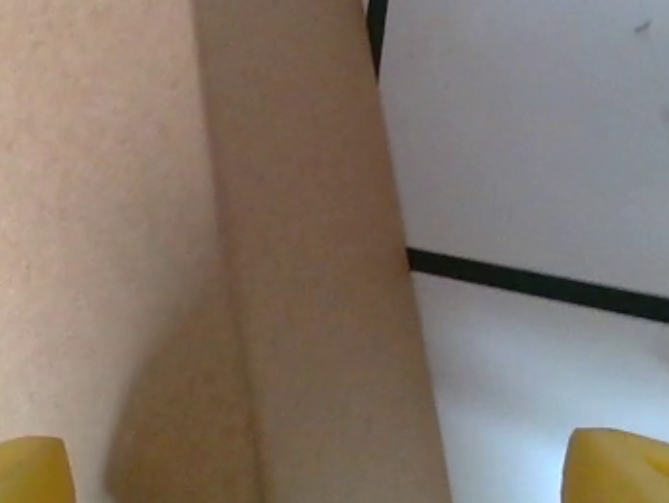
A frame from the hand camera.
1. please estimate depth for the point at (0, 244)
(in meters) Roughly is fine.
0.11 m
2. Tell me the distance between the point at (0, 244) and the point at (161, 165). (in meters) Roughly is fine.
0.03 m
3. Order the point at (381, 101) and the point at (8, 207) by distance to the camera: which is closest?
the point at (8, 207)
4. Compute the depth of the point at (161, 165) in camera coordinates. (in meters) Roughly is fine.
0.09 m
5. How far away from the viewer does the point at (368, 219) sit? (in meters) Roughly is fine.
0.12 m
